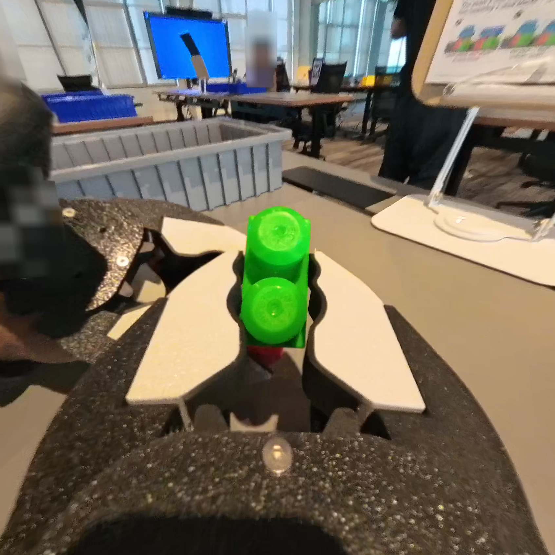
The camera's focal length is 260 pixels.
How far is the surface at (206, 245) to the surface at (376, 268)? 8.3 inches
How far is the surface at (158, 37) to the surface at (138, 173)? 241.6 inches
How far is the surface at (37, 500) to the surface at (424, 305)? 11.1 inches
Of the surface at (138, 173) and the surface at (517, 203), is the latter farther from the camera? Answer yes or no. Yes
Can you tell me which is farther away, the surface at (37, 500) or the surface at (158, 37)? The surface at (158, 37)
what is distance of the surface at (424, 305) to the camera 10.2 inches
